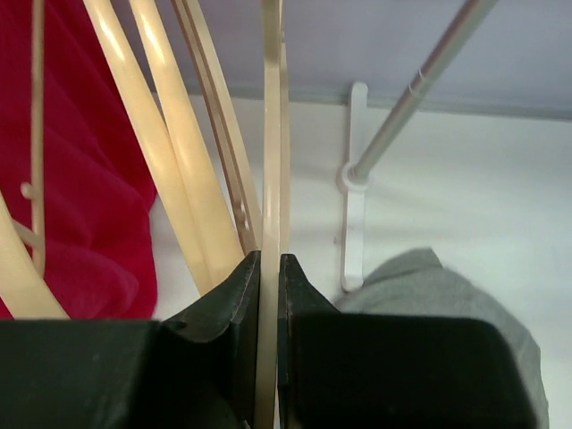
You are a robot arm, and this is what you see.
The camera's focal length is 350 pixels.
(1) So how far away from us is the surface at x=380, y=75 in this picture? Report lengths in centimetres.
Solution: 61.6
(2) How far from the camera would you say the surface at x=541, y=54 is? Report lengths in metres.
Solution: 0.566
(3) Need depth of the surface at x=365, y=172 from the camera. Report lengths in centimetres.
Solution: 54.1
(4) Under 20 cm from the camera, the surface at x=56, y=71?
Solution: No
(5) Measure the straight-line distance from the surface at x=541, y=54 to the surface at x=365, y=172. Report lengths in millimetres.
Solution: 356
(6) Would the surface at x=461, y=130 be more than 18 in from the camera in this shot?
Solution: Yes
